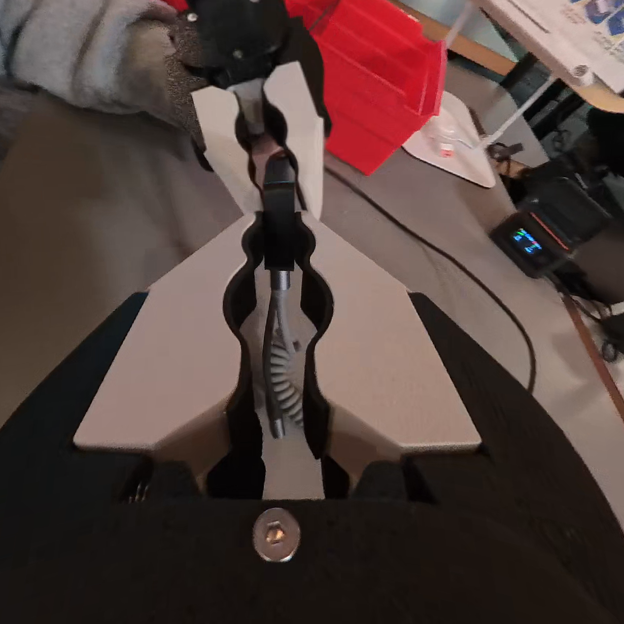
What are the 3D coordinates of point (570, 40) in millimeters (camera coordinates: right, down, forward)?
(287, -308, 439)

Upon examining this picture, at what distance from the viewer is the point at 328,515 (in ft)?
0.187

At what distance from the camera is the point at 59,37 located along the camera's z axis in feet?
0.874

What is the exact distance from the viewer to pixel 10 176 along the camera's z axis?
0.828 ft

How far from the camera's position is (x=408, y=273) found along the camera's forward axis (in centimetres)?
40.7

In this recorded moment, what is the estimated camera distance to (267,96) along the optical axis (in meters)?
0.217

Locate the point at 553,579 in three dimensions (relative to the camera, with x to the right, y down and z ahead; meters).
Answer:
(0.027, 0.029, 0.055)

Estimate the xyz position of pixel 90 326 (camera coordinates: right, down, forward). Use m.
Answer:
(-0.136, 0.006, 0.241)

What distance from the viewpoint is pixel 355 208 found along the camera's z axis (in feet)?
1.359

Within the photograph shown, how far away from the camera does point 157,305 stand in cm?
9.1

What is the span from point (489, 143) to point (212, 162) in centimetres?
58.2

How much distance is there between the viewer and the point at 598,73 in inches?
17.21

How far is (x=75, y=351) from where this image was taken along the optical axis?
0.080 meters
